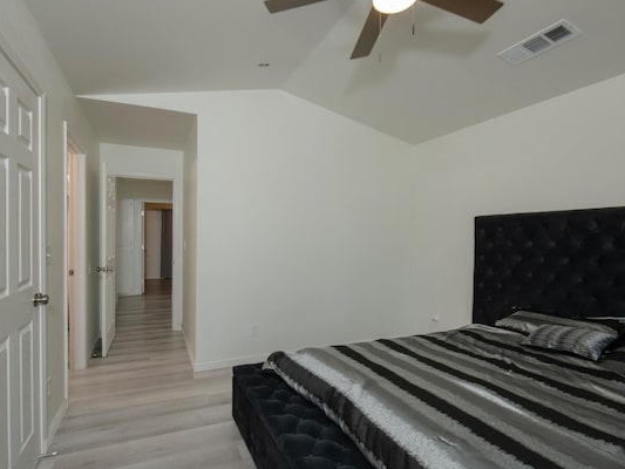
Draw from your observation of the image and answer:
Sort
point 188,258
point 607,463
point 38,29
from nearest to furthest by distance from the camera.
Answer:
point 607,463 → point 38,29 → point 188,258

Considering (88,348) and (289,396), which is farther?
(88,348)

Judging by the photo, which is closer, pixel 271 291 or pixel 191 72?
pixel 191 72

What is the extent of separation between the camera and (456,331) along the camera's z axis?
268 cm

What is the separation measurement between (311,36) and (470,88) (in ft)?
4.50

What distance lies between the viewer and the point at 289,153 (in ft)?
11.7

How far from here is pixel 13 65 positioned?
1.54 metres

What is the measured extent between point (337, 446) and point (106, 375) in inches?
101

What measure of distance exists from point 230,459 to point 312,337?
1.81m

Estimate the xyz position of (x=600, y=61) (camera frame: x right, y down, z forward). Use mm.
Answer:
(1856, -1117, 2284)

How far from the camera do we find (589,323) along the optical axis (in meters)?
2.26

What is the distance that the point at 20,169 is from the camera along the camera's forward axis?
1643 mm

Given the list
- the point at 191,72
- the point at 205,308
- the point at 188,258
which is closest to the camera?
the point at 191,72

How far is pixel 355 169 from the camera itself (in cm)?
390

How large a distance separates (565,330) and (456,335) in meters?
0.64

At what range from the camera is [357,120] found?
3849 millimetres

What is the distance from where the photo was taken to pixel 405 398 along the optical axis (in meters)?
1.54

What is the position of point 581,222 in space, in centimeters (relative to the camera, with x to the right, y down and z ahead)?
(191, -9, 252)

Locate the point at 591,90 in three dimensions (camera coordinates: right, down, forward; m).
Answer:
(1.99, -1.02, 2.52)

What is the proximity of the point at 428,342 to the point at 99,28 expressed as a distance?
9.55ft

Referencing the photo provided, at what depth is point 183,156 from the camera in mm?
4493

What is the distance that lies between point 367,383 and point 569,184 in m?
2.26

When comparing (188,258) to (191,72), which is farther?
(188,258)
